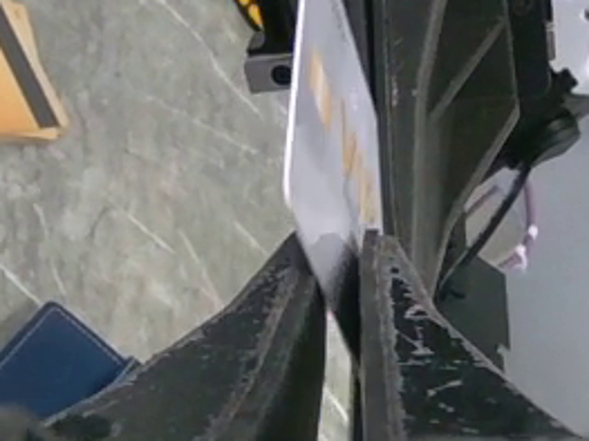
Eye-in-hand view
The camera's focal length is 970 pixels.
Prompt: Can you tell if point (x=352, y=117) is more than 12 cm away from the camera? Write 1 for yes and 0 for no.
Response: 1

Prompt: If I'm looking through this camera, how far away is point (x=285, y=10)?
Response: Roughly 23 cm

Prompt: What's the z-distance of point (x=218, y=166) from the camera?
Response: Roughly 56 cm

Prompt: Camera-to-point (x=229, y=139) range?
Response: Roughly 58 cm

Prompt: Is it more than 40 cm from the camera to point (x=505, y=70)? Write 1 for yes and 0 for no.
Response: 0

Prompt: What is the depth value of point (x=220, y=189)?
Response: Roughly 55 cm

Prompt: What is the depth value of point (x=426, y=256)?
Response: Roughly 19 cm

